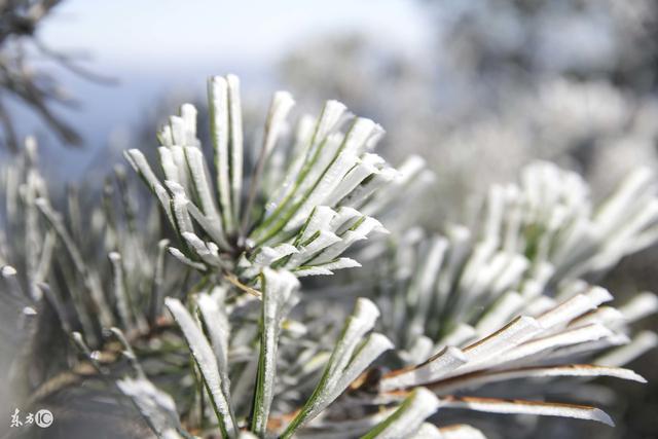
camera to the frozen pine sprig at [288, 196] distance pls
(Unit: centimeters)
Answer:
approximately 31.5 centimeters
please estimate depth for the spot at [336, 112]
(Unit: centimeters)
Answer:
approximately 31.7 centimeters
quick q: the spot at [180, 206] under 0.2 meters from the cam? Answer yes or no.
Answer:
no
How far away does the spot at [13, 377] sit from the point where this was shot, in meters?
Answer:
approximately 0.324 meters
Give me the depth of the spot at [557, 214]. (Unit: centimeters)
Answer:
approximately 42.0 centimeters
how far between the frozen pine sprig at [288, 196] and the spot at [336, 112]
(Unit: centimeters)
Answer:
approximately 3.6 centimeters
